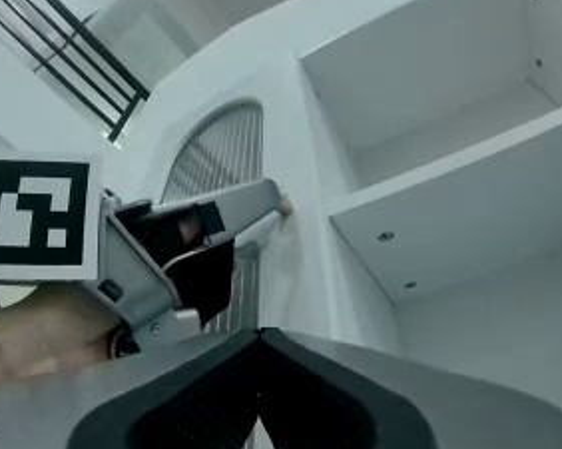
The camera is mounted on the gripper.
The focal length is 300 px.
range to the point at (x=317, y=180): 267 mm
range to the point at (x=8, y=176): 108 mm
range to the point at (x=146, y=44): 2948 mm
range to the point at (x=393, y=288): 365 mm
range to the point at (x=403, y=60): 434 mm
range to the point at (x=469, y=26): 378 mm
